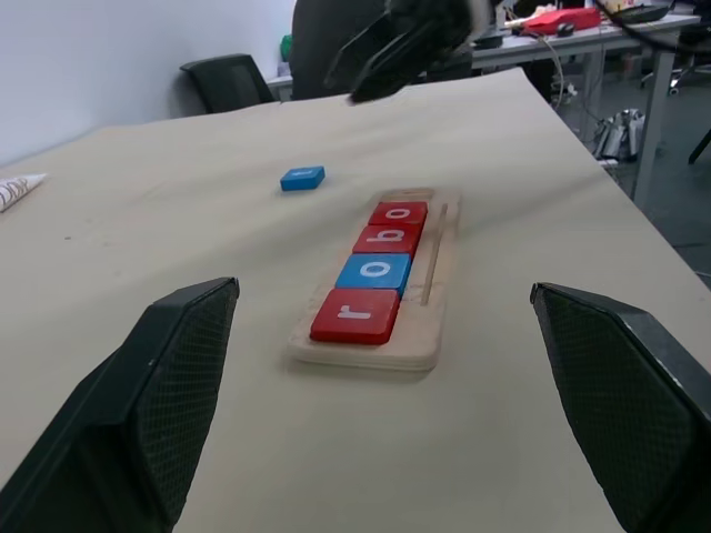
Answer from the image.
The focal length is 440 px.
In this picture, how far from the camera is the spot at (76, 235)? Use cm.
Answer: 38.6 cm
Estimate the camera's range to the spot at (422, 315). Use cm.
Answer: 19.3 cm
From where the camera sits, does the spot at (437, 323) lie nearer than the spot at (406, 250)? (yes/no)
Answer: Yes
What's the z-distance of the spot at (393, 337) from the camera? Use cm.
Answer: 18.3 cm
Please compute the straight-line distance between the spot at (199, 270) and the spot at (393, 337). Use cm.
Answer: 15.8 cm
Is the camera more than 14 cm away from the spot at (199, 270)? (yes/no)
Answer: Yes
